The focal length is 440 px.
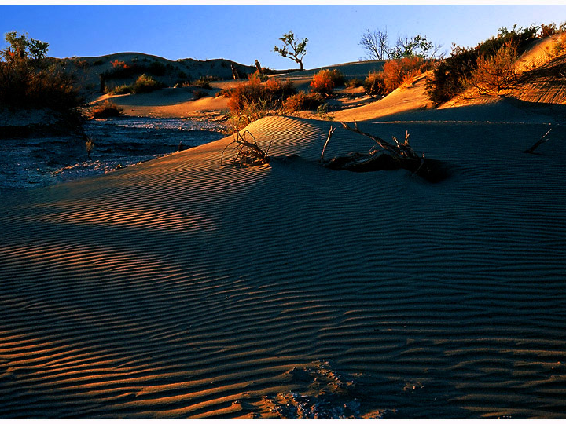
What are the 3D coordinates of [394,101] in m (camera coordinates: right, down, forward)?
(5.03, -5.00, 20.05)

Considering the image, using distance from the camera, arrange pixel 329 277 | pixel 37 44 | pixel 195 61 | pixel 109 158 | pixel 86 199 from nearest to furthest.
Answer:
pixel 329 277 → pixel 86 199 → pixel 109 158 → pixel 37 44 → pixel 195 61

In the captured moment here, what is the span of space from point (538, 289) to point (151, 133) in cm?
1407

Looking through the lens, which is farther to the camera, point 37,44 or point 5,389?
point 37,44

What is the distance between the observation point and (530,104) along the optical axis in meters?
13.4

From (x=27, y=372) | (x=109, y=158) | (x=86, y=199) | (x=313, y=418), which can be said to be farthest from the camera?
(x=109, y=158)

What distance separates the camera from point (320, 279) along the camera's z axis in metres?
4.12

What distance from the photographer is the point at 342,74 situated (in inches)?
1284

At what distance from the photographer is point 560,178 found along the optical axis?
6.38 meters

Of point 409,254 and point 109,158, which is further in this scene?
point 109,158

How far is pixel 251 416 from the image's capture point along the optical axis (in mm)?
2643

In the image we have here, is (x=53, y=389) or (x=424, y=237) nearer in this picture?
(x=53, y=389)

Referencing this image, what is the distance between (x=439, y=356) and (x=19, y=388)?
115 inches

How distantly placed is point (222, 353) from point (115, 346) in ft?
2.89

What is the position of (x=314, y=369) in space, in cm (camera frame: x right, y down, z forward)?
(22, 108, 303)

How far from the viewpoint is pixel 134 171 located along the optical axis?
8.58 metres

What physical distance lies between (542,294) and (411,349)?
1.42 m

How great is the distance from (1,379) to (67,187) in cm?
564

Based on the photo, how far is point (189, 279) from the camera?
4.34 m

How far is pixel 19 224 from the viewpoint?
20.1 ft

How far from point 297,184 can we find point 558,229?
324cm

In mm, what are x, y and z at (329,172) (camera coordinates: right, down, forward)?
(734, -624, 6944)

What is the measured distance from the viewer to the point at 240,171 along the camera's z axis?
714 cm
